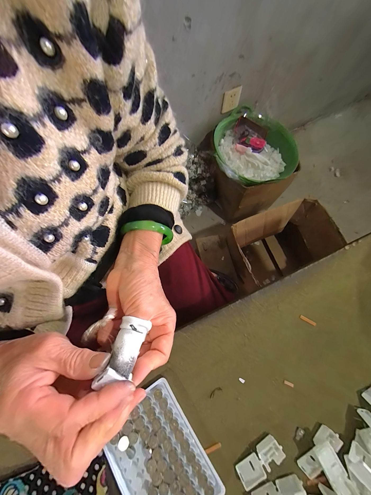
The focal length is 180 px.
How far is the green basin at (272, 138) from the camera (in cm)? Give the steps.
Opposite edges: (213, 146), (297, 147)
Real size ≈ 37.6 cm
Apparent size = √((297 - 213)² + (147 - 146)²) = 84 px
Depth = focal length · real size / apparent size = 180 · 37.6 / 84 = 80.6 cm
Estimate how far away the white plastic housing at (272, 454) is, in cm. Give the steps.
Opposite edges: (261, 440), (279, 465)
Real size ≈ 3.5 cm
Apparent size = √((279 - 261)² + (465 - 440)²) = 31 px
Depth = focal length · real size / apparent size = 180 · 3.5 / 31 = 20.3 cm
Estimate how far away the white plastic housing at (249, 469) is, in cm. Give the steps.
Opposite edges: (242, 460), (258, 484)
Real size ≈ 3.2 cm
Apparent size = √((258 - 242)² + (484 - 460)²) = 29 px
Depth = focal length · real size / apparent size = 180 · 3.2 / 29 = 19.9 cm
